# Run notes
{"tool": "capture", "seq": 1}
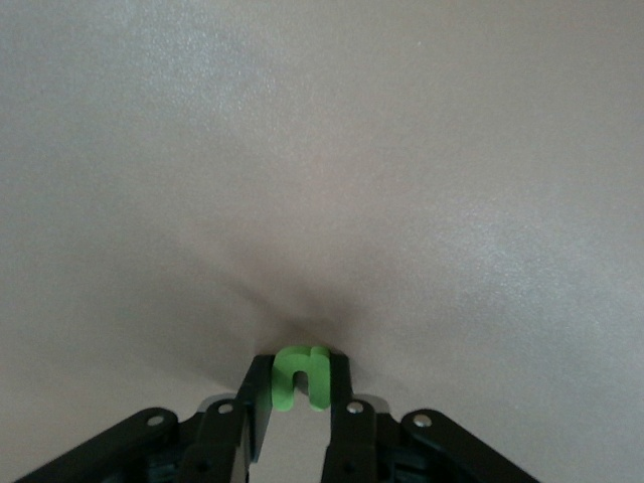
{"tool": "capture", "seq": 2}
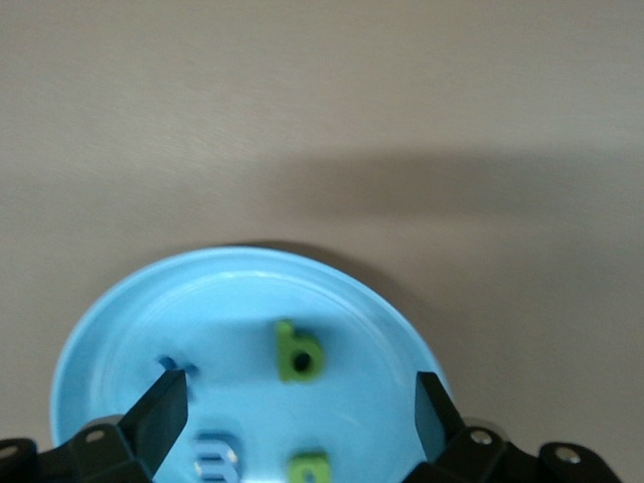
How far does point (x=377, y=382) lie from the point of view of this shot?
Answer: 20.6 cm
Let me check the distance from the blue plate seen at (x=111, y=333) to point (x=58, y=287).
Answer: 4.2 cm
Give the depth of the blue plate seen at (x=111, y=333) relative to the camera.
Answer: 19.8 cm
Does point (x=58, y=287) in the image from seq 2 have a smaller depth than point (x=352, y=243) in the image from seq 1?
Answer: No
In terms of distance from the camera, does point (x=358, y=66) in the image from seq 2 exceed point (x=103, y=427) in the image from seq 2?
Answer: Yes
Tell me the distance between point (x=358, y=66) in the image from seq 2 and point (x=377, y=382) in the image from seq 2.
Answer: 15.8 cm
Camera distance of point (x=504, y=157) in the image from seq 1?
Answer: 14.4 cm
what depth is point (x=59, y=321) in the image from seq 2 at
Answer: 21.2 cm
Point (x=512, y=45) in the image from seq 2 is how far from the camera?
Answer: 17.7 cm
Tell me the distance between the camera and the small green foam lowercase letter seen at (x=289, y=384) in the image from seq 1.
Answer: 15.1 cm
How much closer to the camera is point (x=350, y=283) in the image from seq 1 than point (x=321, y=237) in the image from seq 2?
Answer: 4.6 cm
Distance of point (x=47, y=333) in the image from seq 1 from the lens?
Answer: 15.5 cm
